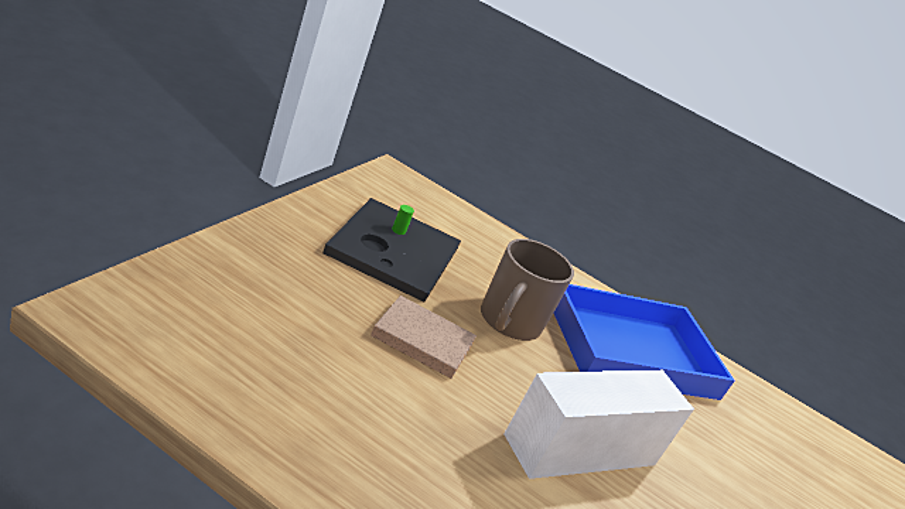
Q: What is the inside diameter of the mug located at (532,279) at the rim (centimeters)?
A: 8 cm
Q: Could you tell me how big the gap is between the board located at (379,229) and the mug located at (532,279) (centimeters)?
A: 6 cm
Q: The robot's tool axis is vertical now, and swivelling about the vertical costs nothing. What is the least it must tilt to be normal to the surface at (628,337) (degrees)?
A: 0°
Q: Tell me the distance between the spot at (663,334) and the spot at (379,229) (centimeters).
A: 39 cm
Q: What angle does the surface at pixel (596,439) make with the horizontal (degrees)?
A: 90°
